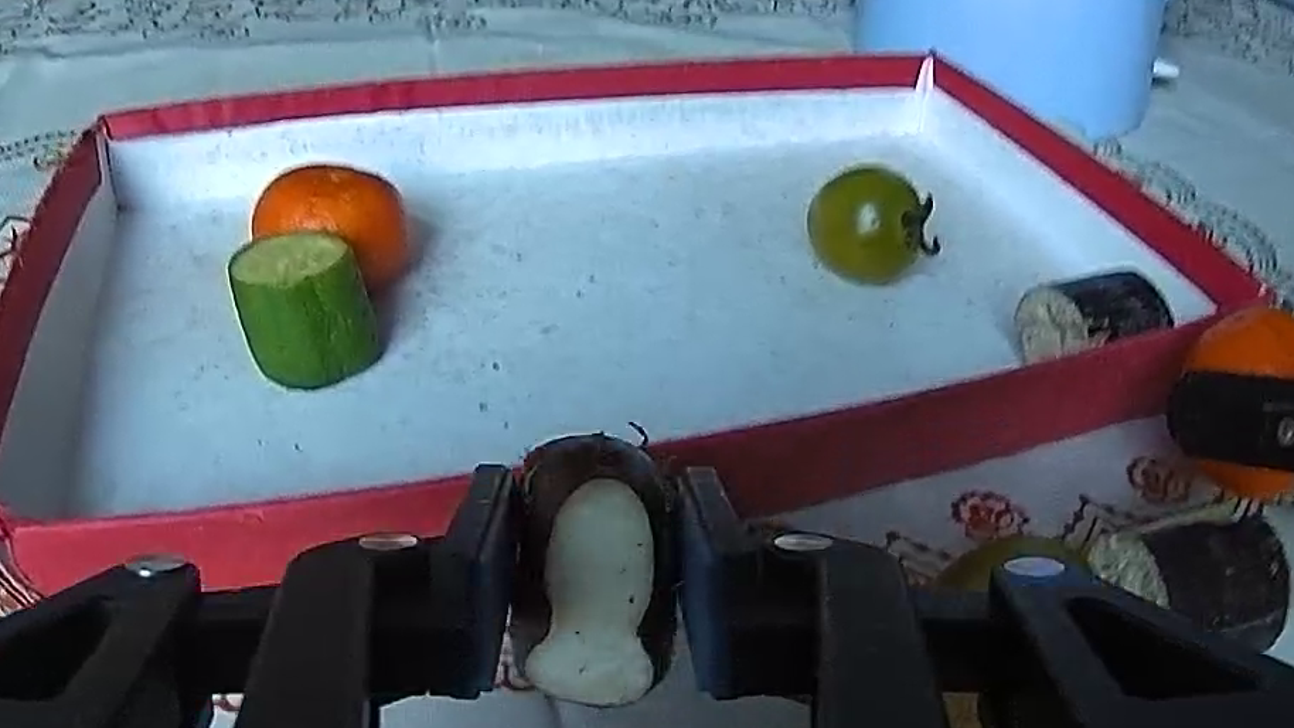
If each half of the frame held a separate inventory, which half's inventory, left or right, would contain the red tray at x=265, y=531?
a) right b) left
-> b
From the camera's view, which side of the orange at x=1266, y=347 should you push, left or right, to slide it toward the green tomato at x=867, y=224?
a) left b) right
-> b
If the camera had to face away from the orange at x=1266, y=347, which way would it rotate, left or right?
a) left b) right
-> a
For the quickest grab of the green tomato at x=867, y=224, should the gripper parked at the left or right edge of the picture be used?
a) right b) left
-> a
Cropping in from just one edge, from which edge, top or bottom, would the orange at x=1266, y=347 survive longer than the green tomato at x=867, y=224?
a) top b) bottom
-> a
